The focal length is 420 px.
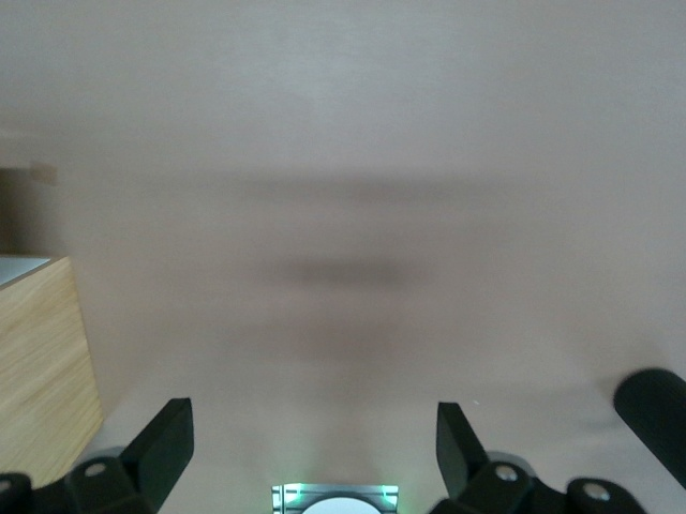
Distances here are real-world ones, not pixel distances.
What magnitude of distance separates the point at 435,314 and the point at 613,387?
0.941ft

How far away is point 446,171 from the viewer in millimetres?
475

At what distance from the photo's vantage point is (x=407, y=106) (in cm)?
45.0

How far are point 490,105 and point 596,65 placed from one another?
0.12 metres

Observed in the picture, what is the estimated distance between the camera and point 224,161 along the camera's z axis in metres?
0.47

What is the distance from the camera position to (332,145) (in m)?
0.46

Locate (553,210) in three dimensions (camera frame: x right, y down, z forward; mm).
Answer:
(247, -57, 491)

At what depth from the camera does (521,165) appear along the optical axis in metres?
0.47

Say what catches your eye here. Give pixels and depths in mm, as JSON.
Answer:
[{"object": "table", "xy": [376, 161], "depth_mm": 470}, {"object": "cabinet", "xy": [42, 365], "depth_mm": 470}]

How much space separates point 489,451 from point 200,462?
1.428ft

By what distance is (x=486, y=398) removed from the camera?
0.58 meters

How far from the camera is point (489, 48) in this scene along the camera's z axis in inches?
16.94

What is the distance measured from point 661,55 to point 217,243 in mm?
532

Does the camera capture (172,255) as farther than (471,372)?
No

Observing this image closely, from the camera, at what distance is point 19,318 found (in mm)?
433

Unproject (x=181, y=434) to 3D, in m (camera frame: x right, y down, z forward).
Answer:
(-0.057, 0.061, 0.142)

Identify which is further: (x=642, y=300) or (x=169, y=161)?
(x=642, y=300)

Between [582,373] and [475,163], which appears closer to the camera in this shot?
[475,163]
